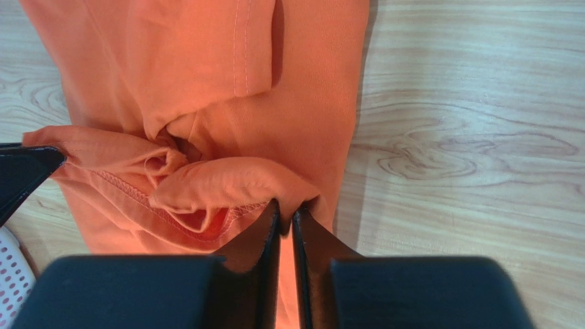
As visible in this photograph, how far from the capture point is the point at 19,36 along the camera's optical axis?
0.724 feet

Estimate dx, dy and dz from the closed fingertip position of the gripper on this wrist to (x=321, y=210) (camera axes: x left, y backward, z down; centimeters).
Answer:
(-1.8, -0.3, 0.7)

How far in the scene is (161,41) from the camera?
0.157 m

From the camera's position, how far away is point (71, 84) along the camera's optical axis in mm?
202

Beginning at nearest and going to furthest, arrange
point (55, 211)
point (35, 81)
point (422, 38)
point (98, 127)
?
point (422, 38) → point (98, 127) → point (35, 81) → point (55, 211)

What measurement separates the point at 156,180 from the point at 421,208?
15.4 cm

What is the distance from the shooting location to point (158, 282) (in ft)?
0.104

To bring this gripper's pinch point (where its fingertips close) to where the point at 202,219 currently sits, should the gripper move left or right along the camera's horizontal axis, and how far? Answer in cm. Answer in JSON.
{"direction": "left", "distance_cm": 4.9}

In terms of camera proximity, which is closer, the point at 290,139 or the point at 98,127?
the point at 290,139

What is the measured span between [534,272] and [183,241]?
0.194 m

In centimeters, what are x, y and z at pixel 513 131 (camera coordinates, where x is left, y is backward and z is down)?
(-10.1, -13.1, -1.4)

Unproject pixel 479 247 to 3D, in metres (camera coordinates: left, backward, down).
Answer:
(-0.103, -0.158, 0.045)

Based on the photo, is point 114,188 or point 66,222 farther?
point 66,222

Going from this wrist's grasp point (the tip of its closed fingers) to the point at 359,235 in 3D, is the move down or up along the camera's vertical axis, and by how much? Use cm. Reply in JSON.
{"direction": "down", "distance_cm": 2.7}

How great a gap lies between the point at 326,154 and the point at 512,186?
0.091 meters

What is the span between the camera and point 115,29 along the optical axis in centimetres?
16.9

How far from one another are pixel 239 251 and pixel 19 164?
0.170 meters

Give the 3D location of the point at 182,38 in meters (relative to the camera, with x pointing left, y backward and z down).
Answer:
(0.055, -0.152, -0.065)

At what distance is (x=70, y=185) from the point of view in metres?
0.209

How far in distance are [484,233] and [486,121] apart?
2.41 inches

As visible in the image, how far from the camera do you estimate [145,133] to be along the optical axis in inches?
7.15

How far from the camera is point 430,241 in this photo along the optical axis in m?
0.167

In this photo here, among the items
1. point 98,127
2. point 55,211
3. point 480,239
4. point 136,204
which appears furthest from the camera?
point 55,211

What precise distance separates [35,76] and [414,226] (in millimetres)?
300

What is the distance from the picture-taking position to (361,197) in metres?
0.171

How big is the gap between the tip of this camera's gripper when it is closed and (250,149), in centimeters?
3.6
